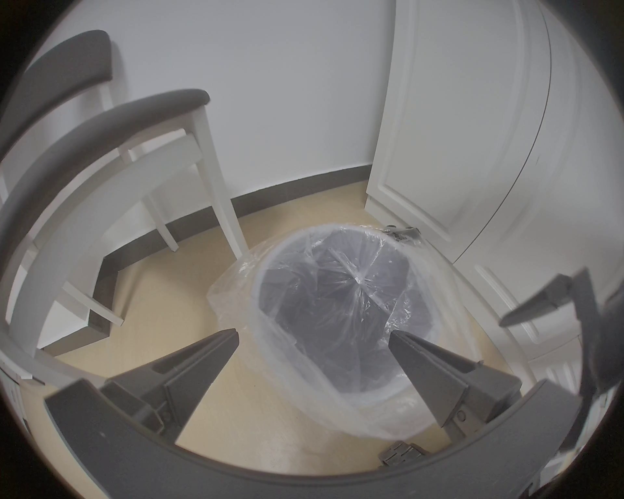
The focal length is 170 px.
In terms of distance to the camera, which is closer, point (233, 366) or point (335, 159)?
point (233, 366)

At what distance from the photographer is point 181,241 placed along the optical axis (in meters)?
0.55

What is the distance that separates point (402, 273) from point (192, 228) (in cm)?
68.3

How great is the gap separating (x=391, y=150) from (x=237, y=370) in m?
0.71

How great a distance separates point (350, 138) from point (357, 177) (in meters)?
0.22

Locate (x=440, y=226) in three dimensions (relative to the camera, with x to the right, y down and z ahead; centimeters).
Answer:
(35.9, -6.5, 39.6)

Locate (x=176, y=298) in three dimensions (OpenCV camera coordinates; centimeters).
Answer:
(-40.7, 14.5, 40.8)

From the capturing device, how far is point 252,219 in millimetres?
611

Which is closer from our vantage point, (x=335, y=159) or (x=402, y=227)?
(x=402, y=227)

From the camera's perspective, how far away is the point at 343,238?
26.0cm

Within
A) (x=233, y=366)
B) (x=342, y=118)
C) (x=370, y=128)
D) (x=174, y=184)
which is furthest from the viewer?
(x=370, y=128)

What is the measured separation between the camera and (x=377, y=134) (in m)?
0.69

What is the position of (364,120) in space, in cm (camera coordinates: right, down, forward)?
(23.0, -56.8, 60.5)

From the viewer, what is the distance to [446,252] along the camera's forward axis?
0.40 m

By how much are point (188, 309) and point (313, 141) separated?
2.337ft

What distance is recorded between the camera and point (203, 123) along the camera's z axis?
162 mm

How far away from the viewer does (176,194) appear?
17.70 inches

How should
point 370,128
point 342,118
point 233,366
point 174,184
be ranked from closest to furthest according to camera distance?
point 233,366
point 174,184
point 342,118
point 370,128

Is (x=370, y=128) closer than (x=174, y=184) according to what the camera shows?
No

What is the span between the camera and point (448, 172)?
317 mm

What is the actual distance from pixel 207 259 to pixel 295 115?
57.1 cm

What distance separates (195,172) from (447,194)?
73.5 centimetres

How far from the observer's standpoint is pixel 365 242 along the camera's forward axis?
0.25 meters
